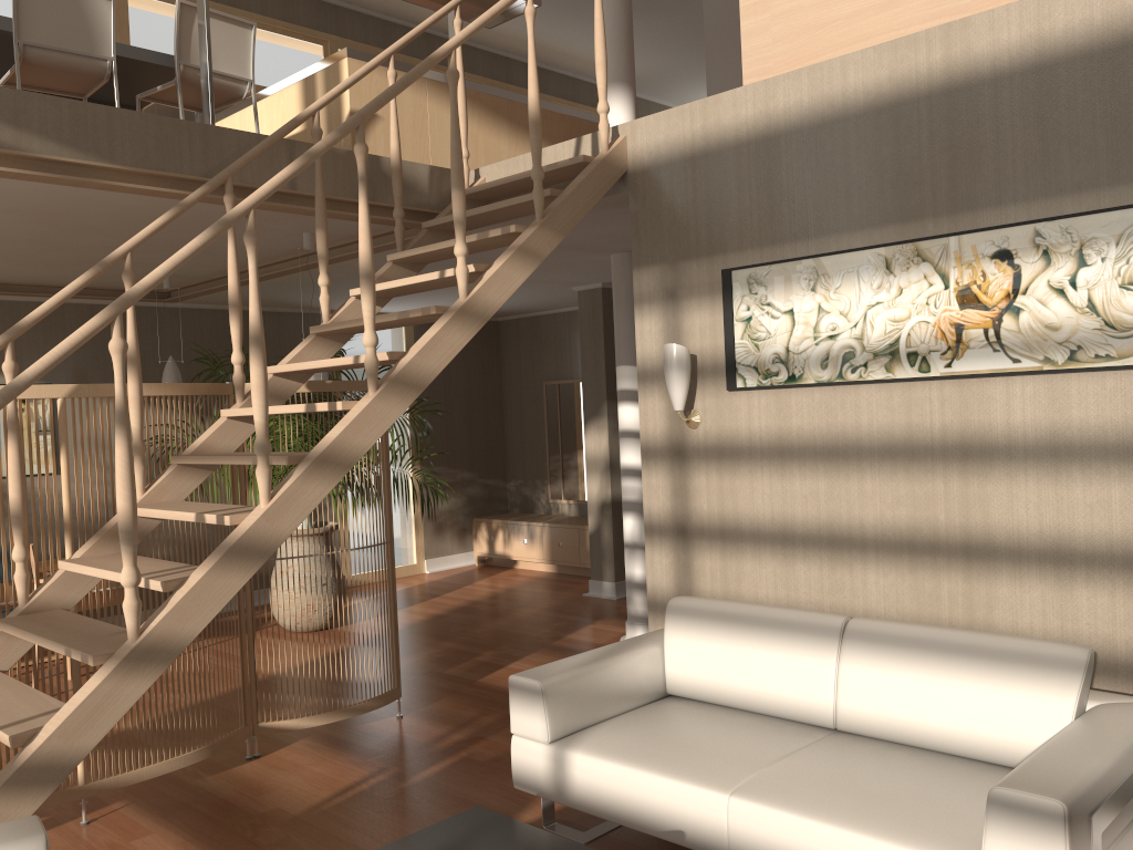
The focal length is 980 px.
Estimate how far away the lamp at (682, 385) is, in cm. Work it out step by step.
Endpoints: (676, 343), (689, 427)
Physical size ≈ 35.0 cm
Apparent size = √((689 - 676)² + (427 - 343)²) = 85 px
Depth = focal length · physical size / apparent size = 980 · 35.0 / 85 = 403.5 cm
